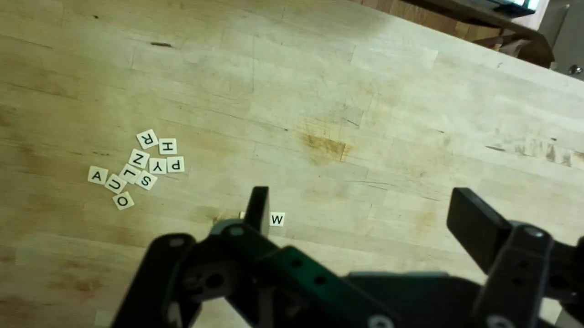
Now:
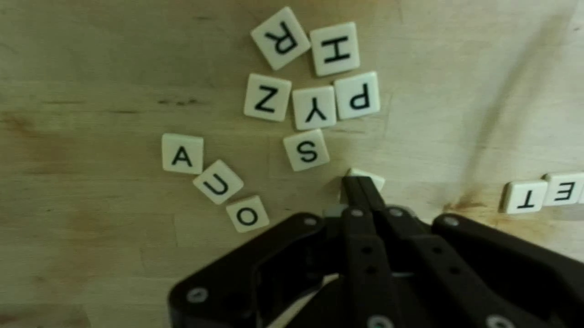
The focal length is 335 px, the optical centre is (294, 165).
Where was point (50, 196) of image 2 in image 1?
[26, 184]
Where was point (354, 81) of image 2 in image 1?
[174, 158]
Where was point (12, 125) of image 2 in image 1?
[24, 149]
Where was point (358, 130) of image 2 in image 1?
[176, 178]
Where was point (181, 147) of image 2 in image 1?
[98, 172]
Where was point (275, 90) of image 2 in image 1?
[143, 156]
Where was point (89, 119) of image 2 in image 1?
[60, 153]
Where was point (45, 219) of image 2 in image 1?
[18, 195]
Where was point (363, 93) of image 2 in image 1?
[178, 163]
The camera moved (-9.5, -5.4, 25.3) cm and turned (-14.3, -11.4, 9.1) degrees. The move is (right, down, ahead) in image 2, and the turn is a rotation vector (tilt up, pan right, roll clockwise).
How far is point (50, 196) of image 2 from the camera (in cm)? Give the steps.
Same point in image 1: (26, 184)
Lens distortion: small
Corrected for the turn = (26, 184) rotated by (14.3, 11.4, -9.1) degrees = (120, 135)
Parallax in x = 120 - 50 = 70 px
Pixels from centre = 120 - 294 = -174 px
Depth = (focal length × move right - pixels from centre × move ahead) / parallax = (335 × (-9.5) - (-174) × 25.3) / 70 = (-3182.5 - (-4402.2)) / 70 = 1219.7 / 70 = 17.4 cm
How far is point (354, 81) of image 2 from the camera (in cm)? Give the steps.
Same point in image 1: (174, 158)
Lens distortion: small
Corrected for the turn = (174, 158) rotated by (14.3, 11.4, -9.1) degrees = (237, 89)
Parallax in x = 237 - 354 = -117 px
Pixels from centre = 237 - 294 = -57 px
Depth = (focal length × move right - pixels from centre × move ahead) / parallax = (335 × (-9.5) - (-57) × 25.3) / (-117) = (-3182.5 - (-1442.1)) / (-117) = -1740.4 / (-117) = 14.9 cm
